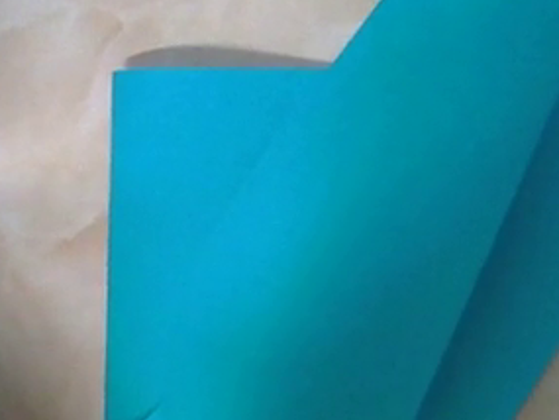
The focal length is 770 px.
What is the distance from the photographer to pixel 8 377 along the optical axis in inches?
5.63

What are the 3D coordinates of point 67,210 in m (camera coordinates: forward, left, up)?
(0.132, 0.037, 0.000)

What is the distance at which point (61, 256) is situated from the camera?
13.3 centimetres

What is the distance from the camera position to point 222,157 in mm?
110

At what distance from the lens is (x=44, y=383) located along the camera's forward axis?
0.14m

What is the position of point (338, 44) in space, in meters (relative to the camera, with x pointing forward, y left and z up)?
(0.104, -0.007, 0.021)

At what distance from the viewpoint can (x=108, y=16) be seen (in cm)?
12.5

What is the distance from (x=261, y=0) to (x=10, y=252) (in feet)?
0.22

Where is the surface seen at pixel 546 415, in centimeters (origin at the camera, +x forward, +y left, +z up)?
(9.1, -3.1, -2.4)

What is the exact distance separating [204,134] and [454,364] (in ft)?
0.15

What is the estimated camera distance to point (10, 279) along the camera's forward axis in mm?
141

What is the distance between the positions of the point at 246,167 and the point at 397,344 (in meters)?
0.03

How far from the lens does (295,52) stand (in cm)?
10.7

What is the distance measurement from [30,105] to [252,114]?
0.05 m

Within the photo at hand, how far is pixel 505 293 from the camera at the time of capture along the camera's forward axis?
9.1 cm

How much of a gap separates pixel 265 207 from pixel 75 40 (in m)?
0.05

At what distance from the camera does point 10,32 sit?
13.8cm

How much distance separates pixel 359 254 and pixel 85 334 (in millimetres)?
60
